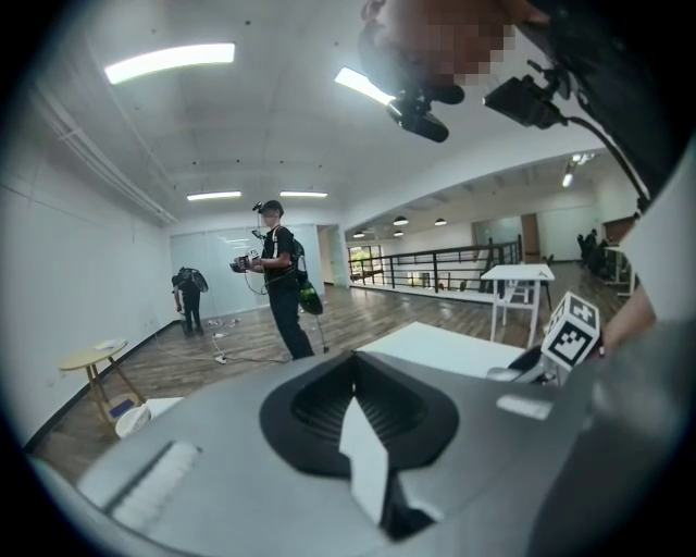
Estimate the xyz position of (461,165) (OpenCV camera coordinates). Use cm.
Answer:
(174.7, -171.0, 201.9)

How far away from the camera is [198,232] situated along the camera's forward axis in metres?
3.063

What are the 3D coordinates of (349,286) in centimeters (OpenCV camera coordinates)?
(-1.4, 37.6, 522.1)

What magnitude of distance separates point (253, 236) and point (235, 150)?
2054mm

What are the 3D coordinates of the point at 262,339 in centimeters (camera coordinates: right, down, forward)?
(-124.6, 93.1, 210.6)

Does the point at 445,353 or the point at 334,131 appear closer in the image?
the point at 445,353

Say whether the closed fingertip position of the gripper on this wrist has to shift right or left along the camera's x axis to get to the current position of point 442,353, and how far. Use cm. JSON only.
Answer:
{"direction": "right", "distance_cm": 21.6}

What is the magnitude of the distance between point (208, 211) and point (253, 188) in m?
1.297

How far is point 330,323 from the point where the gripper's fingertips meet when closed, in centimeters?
249.8

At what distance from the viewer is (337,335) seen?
6.672ft

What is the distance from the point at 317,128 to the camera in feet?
7.629

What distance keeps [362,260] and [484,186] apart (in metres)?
3.874

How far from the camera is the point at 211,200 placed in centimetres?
316.8

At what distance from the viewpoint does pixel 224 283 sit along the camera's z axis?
3.458 m

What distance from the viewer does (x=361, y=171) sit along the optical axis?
4.013 m

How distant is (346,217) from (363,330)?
3.817 m

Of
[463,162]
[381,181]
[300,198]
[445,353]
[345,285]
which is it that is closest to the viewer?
[445,353]

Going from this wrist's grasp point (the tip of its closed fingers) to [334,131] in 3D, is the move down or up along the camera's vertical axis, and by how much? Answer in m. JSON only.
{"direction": "up", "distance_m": 2.683}

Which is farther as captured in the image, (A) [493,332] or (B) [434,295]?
(B) [434,295]

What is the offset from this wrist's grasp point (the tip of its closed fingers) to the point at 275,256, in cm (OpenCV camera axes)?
(-63.7, -21.2, 121.3)

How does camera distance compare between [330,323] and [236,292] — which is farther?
[236,292]

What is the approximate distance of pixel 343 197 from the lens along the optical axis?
194.68 inches

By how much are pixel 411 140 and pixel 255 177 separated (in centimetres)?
354.8

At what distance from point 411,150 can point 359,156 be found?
126.1 cm

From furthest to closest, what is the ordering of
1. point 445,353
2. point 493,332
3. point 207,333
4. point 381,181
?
point 381,181
point 207,333
point 493,332
point 445,353

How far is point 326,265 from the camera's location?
18.639 feet

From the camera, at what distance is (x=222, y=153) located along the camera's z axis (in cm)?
224.0
